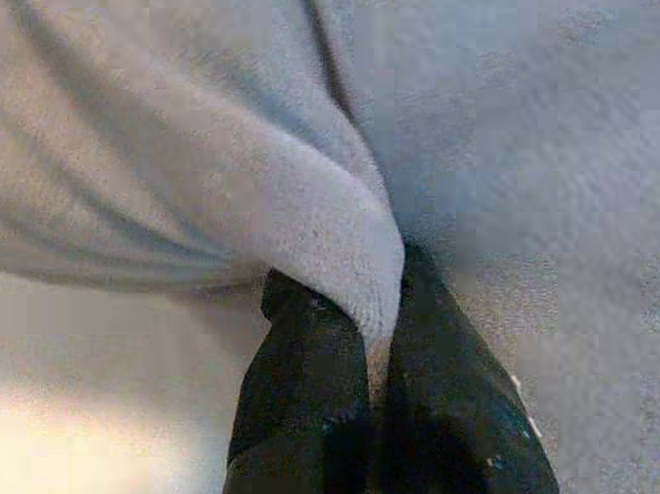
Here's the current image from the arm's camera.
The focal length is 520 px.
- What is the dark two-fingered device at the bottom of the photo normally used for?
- Grasping and holding objects
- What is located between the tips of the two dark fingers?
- A fold of soft grey material is between the tips of the two dark fingers.
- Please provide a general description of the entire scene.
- Two black gripper fingers extend upward from the bottom of the photo and pinch a fold of grey fabric. The fabric is creased and spreads across the upper left, while a textured grey surface fills the right side. A pale, brightly lit area is visible at the lower left.
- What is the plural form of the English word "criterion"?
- The plural form of "criterion" is "criteria".
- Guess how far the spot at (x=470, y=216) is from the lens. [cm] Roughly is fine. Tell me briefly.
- Depth: 8 cm.
